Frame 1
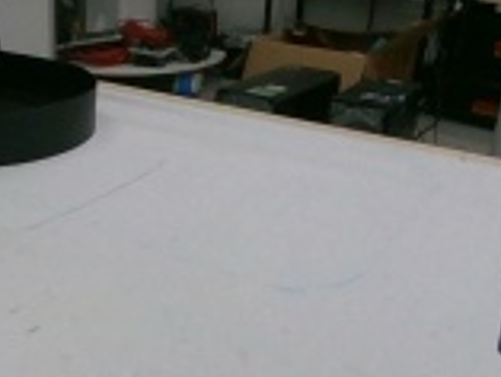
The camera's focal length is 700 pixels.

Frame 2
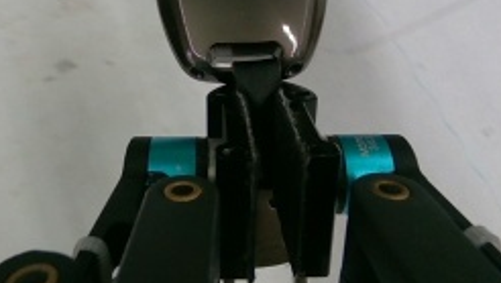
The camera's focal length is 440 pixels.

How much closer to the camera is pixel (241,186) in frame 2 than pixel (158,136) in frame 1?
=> 0.356m
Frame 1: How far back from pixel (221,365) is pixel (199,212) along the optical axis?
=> ~0.109m
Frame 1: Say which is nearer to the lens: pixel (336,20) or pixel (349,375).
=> Pixel (349,375)
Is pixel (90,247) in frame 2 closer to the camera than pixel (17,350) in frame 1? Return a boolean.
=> True
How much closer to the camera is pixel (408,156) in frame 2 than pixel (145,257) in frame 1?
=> 0.196m
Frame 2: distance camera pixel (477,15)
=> ~0.204m
